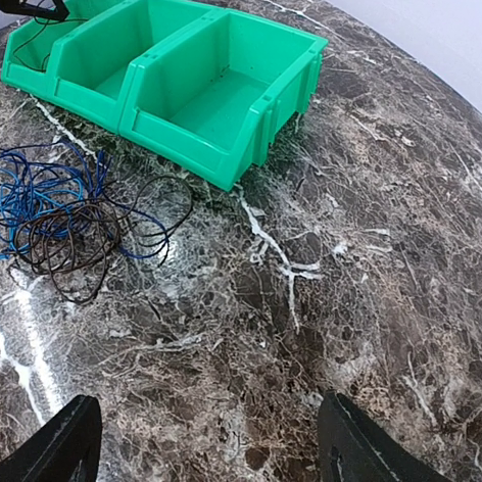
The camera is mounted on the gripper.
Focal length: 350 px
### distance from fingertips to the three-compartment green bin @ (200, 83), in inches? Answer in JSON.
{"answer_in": 13.3}

